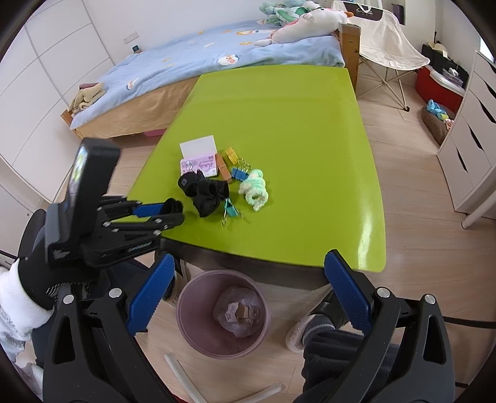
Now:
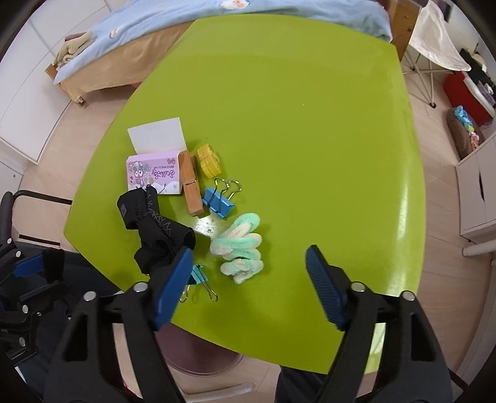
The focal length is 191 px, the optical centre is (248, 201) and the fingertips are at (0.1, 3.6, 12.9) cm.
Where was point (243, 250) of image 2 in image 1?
[256, 184]
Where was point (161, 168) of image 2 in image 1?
[205, 162]
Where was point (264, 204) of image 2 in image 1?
[265, 172]
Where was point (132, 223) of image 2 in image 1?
[191, 185]
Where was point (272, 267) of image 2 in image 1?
[274, 201]
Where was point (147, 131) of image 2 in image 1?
[192, 144]
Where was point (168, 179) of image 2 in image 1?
[209, 168]
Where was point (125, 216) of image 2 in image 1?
[185, 184]
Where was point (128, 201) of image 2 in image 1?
[188, 176]
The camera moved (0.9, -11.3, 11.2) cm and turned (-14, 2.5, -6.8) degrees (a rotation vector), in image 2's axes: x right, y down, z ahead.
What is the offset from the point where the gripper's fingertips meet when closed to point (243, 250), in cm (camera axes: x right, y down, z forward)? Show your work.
In image 1: (256, 184)
Lens distortion: small
Corrected for the turn = (256, 184) rotated by (14, -2.5, 6.8) degrees = (253, 136)
Shift in y = 136 - 250 = -114 px
Pixels from centre = 136 - 201 = -65 px
Depth = (focal length · move down - pixels from centre · move ahead) / shift = (191 · (-11.3) - (-65) · 11.2) / (-114) = (-2158.3 - (-728)) / (-114) = -1430.3 / (-114) = 12.5 cm
Right of the camera = (x - centre x) · depth / focal length = (243 - 248) · 12.5 / 191 = -0.3 cm
Down from the camera = (y - centre y) · depth / focal length = (250 - 201) · 12.5 / 191 = 3.2 cm
From the fingertips = (right, down, depth) - fingertips = (-0.3, 3.2, 12.5) - (0.1, 3.6, 12.9) = (-0.4, -0.4, -0.4) cm
If I closed now, would that point be between the fingertips? yes
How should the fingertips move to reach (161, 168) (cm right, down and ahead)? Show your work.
In image 1: (205, 162)
Lens distortion: small
Corrected for the turn = (205, 162) rotated by (14, -2.5, 6.8) degrees = (200, 103)
Shift in y = 103 - 168 = -65 px
Pixels from centre = 103 - 201 = -98 px
Depth = (focal length · move down - pixels from centre · move ahead) / shift = (191 · (-11.3) - (-98) · 11.2) / (-65) = (-2158.3 - (-1097.6)) / (-65) = -1060.7 / (-65) = 16.3 cm
Right of the camera ≈ -8.0 cm
Down from the camera ≈ -3.1 cm
From the fingertips = (right, down, depth) - fingertips = (-8.0, -3.1, 16.3) - (0.1, 3.6, 12.9) = (-8.1, -6.7, 3.4) cm
If I closed now, would that point be between the fingertips? no
